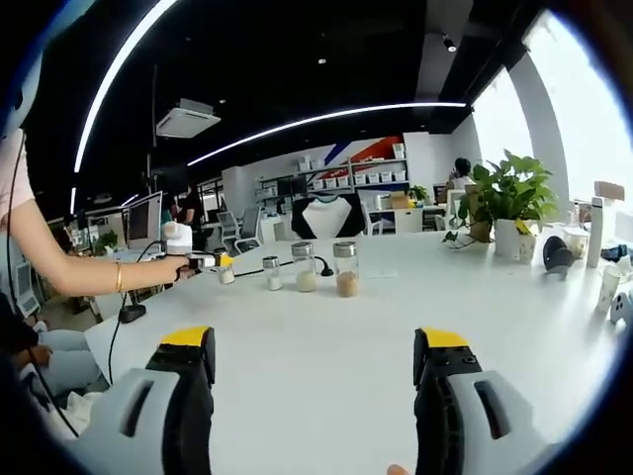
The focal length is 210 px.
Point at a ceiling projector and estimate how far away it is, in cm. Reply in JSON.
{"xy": [192, 118], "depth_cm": 232.6}
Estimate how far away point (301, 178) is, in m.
3.912
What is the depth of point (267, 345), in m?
0.310
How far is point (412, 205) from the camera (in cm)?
263.5
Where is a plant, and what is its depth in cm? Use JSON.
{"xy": [418, 193], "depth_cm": 283.3}
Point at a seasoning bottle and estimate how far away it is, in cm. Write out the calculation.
Pixel: (346, 256)
Edge pixels: (344, 241), (349, 296)
Size in the image = sqrt((349 - 344)^2 + (296 - 241)^2) = 55 px
Real size ≈ 12.5 cm
Depth = focal length * real size / size in the image = 210 * 12.5 / 55 = 47.7 cm
